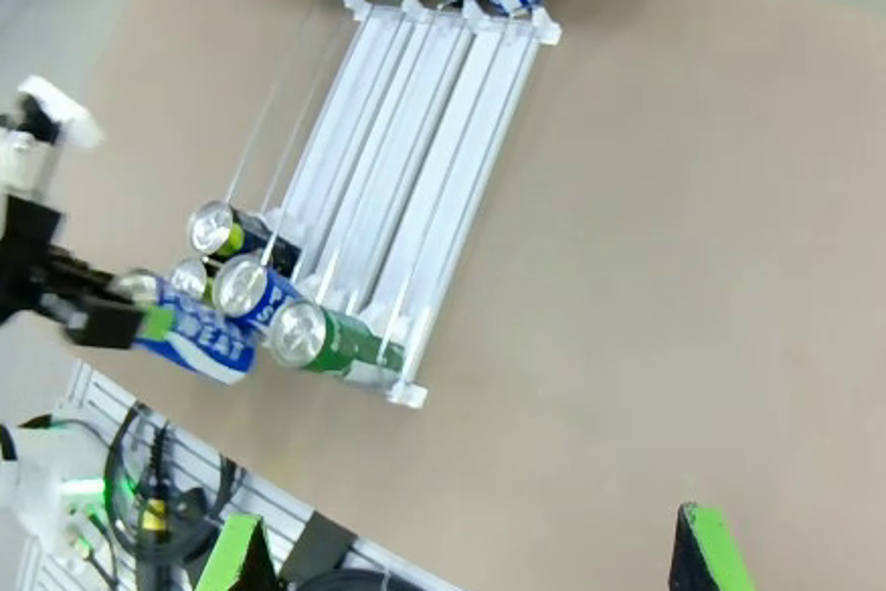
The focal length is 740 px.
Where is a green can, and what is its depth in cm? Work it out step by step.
Position in the image: (314, 339)
Edges: (328, 372), (346, 317)
Apparent size = √((346 - 328)² + (372 - 317)²) = 58 px
Real size ≈ 4.5 cm
Depth = focal length · real size / apparent size = 740 · 4.5 / 58 = 57.4 cm
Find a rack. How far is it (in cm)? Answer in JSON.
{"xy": [377, 181], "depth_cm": 70.5}
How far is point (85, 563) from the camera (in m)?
0.91
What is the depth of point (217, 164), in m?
0.80
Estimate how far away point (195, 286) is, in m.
0.61
